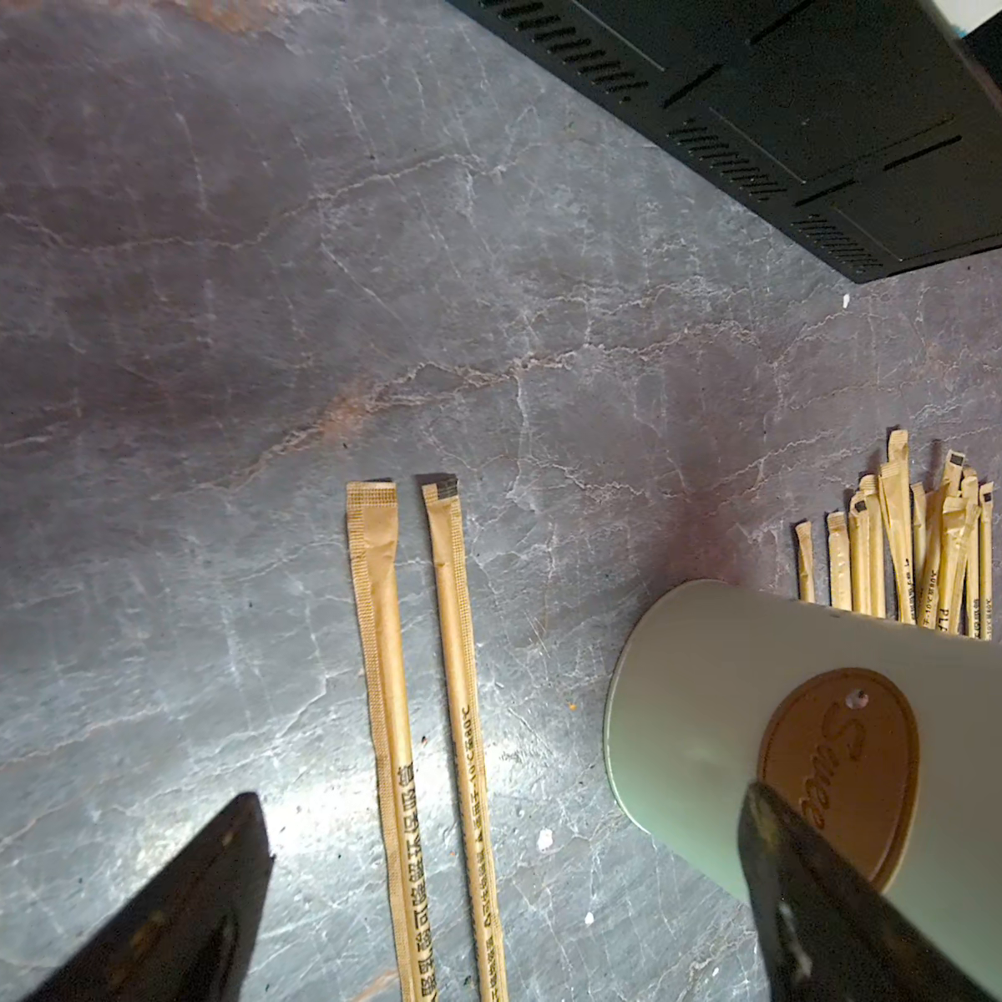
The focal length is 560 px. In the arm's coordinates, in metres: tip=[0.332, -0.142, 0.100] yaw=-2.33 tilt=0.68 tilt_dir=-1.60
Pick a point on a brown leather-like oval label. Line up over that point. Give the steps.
Brown leather-like oval label: pixel (839, 753)
Where the gripper would land: (352, 668)
Gap right in the image ≈ 0.106 m
Gap up in the image ≈ -0.016 m
Image right, in the arm's axes = (cos(yaw), sin(yaw)) = (cos(-2.33), sin(-2.33)) = (-0.688, -0.725)
Image up, in the arm's axes = (-sin(yaw), cos(yaw)) = (0.725, -0.688)
Move = gap right · image right + gap up · image up = 0.106 · (-0.688, -0.725) + (-0.016) · (0.725, -0.688) = (-0.085, -0.066) m
Goal = tip + move = (0.332, -0.142) + (-0.085, -0.066) = (0.247, -0.208) m
Distance to move = √((-0.085)² + (-0.066)²) = 0.108 m
Lined up already (within 0.02 m)? 0.108 ≥ 0.02, so no
